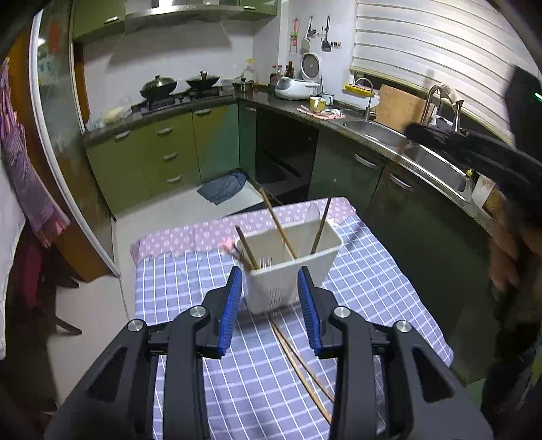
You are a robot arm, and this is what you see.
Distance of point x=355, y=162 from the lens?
About 35.7 in

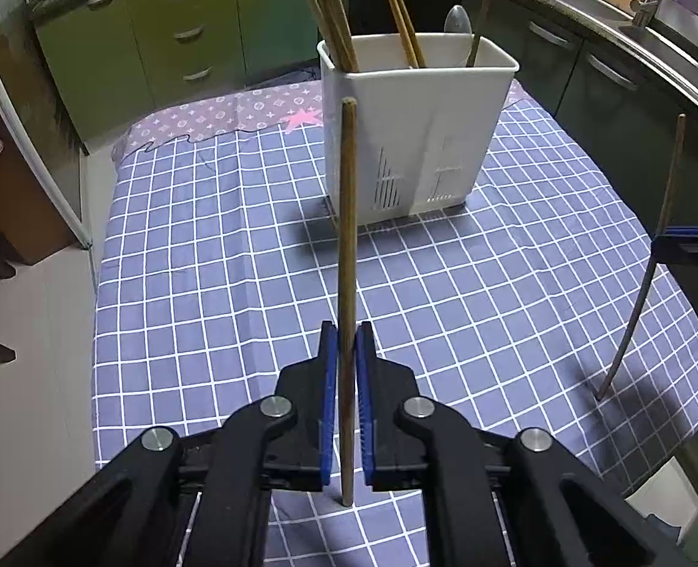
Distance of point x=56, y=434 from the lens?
About 32.8 in

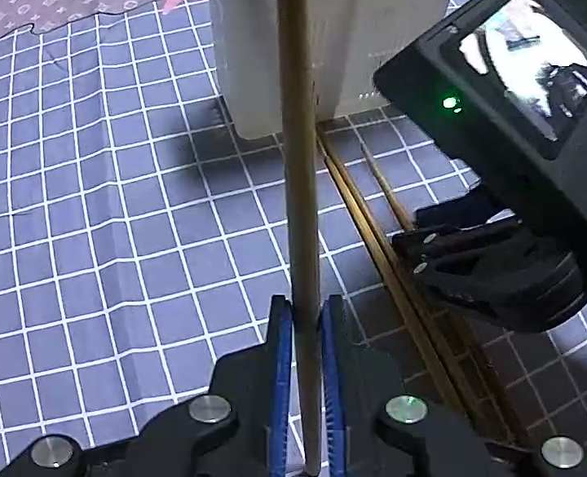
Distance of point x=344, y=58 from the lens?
About 11.2 in

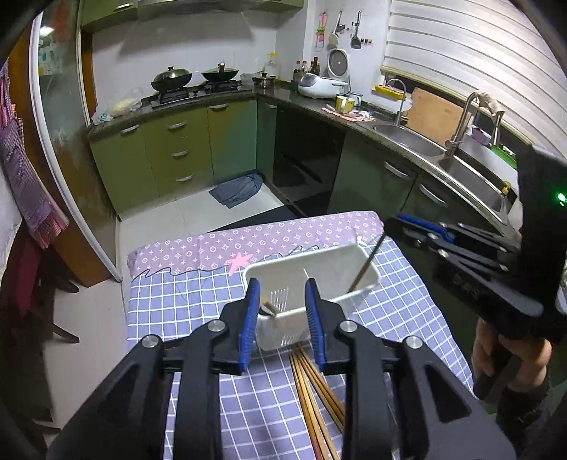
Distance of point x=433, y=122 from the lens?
About 36.0 in

